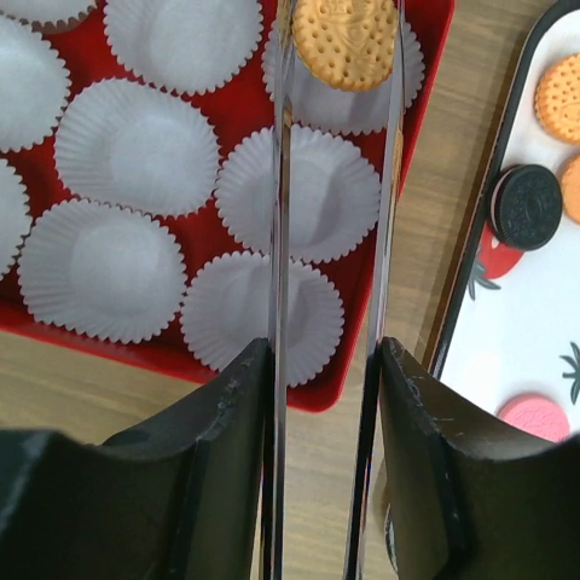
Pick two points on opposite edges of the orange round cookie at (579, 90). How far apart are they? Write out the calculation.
Physical size ≈ 4.7 cm
Opposite edges: (579, 53), (579, 143)
Size in pixels = 143 - 53 = 90 px
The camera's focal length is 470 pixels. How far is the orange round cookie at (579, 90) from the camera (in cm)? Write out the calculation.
Distance = focal length · physical size / size in pixels = 470 · 4.7 / 90 = 24.5 cm
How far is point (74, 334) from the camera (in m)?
0.220
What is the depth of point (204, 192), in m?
0.232
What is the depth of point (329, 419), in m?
0.274
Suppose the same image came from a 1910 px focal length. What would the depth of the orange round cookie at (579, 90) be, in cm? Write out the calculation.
Distance = focal length · physical size / size in pixels = 1910 · 4.7 / 90 = 99.7 cm
